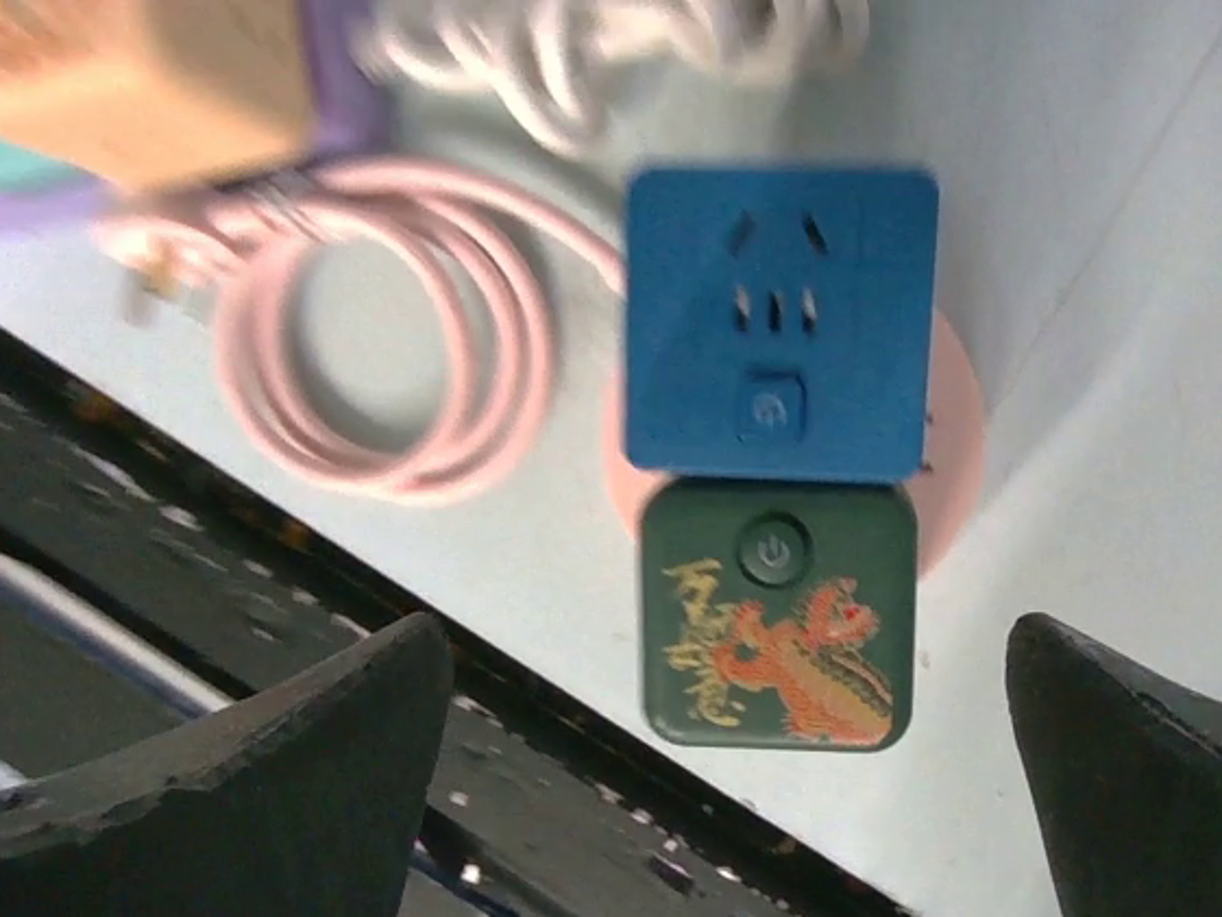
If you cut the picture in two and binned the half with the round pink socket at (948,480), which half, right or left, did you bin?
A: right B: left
A
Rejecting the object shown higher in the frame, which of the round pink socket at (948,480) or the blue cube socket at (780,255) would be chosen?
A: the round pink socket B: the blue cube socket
A
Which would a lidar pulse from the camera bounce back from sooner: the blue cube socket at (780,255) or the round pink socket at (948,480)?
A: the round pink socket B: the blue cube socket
B
